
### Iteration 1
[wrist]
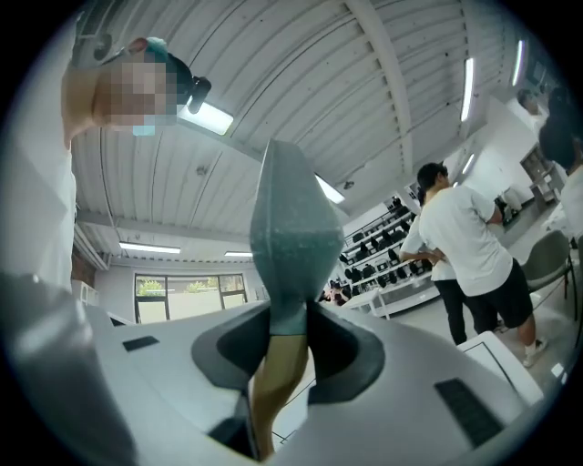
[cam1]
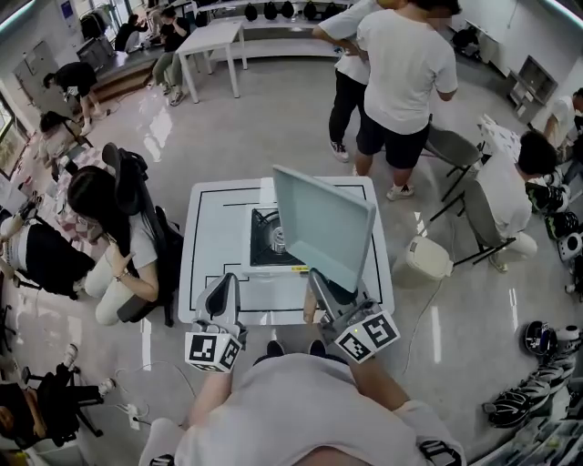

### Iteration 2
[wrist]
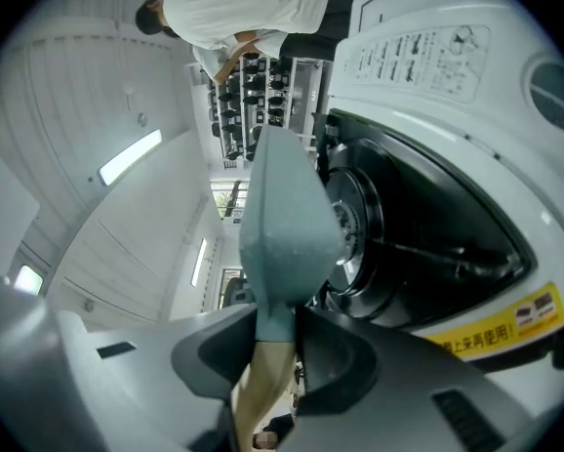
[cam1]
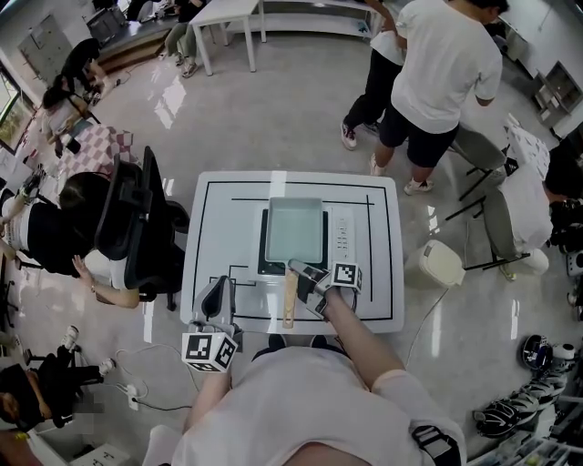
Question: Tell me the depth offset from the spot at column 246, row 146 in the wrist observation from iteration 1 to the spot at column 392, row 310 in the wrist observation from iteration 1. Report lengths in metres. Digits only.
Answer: 0.91

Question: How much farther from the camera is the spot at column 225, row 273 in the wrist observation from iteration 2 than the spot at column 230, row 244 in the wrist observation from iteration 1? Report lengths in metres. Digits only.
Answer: 1.23

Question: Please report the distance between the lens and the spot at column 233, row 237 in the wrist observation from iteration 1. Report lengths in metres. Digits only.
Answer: 2.92

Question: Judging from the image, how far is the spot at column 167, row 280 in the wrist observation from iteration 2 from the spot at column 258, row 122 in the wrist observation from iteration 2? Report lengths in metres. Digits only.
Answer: 3.46

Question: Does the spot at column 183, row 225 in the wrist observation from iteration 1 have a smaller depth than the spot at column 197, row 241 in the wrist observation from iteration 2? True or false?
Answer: true

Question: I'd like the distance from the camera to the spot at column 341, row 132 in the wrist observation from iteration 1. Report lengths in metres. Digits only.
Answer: 1.60

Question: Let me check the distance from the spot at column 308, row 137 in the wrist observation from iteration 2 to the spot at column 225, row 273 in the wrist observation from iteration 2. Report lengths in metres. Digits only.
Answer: 4.20

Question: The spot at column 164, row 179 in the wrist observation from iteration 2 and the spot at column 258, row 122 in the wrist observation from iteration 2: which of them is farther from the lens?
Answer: spot at column 258, row 122 in the wrist observation from iteration 2

